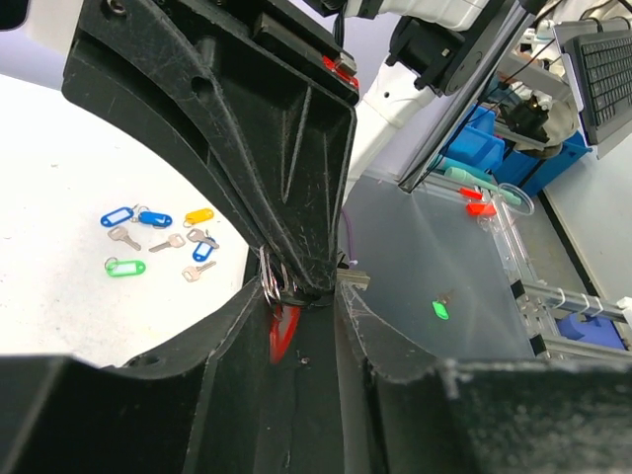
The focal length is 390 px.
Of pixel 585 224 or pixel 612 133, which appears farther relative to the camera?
pixel 585 224

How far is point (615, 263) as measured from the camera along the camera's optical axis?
6.994 feet

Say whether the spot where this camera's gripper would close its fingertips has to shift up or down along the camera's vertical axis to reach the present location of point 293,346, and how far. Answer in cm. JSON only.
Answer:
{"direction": "down", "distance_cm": 12.9}

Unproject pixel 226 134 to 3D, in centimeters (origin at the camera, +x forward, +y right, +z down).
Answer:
(12.9, -2.9, -3.5)

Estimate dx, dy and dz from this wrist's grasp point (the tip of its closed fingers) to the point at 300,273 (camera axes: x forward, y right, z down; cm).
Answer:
(-1.5, 0.0, -0.6)

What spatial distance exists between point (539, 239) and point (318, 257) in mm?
2639

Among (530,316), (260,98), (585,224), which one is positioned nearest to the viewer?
(260,98)

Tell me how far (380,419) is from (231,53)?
5.09 inches

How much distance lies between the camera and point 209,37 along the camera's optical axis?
0.428 ft

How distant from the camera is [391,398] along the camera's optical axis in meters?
0.044

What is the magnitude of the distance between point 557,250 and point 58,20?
275.9 centimetres

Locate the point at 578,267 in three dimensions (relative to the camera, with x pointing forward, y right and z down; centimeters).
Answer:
(233.0, 160.3, 15.6)

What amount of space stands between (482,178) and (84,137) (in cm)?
91.0

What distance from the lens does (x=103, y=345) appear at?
1.517 feet

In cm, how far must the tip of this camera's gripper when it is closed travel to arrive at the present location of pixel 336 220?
2.9

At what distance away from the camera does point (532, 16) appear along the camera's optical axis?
585mm

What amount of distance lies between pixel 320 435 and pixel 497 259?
0.555m

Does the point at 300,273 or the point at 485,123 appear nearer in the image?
the point at 300,273

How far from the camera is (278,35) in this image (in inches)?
5.58

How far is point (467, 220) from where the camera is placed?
87.7 cm

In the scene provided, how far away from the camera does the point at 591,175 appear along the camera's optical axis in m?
2.362

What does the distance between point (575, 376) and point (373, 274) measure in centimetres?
65.4

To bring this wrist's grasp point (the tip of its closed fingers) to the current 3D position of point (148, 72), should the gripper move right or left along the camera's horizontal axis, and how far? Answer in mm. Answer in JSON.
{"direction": "left", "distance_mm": 49}

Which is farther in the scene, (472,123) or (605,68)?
(472,123)

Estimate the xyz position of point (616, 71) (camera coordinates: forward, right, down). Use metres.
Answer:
(0.590, 0.465, -0.260)

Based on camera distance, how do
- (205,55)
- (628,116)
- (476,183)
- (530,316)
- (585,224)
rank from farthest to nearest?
1. (585,224)
2. (476,183)
3. (530,316)
4. (628,116)
5. (205,55)

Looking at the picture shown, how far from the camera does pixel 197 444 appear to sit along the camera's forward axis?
0.207 ft
